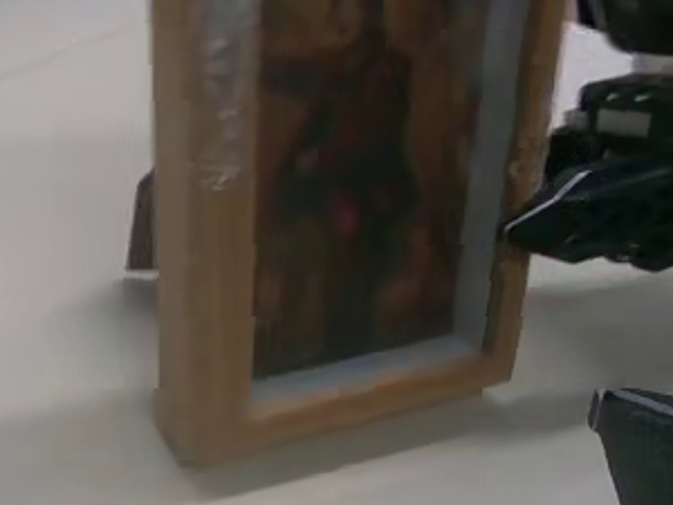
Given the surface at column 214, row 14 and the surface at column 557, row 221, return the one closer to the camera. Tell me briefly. That would be the surface at column 214, row 14.
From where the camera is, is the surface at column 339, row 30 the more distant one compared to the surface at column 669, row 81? No.
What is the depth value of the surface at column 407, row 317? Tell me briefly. Its depth is about 27.6 centimetres.
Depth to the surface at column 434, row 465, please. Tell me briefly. 26.9 centimetres.
